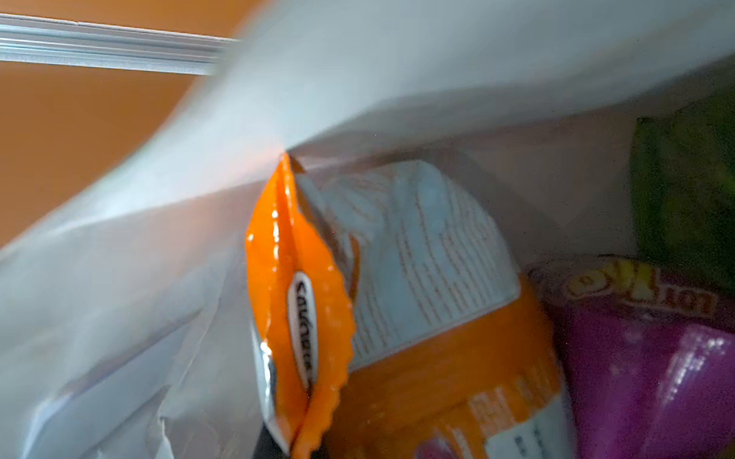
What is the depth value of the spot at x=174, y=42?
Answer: around 58.3 cm
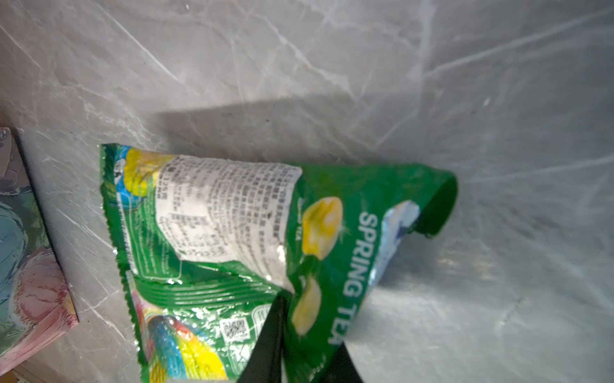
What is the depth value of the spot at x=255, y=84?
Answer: around 9.9 cm
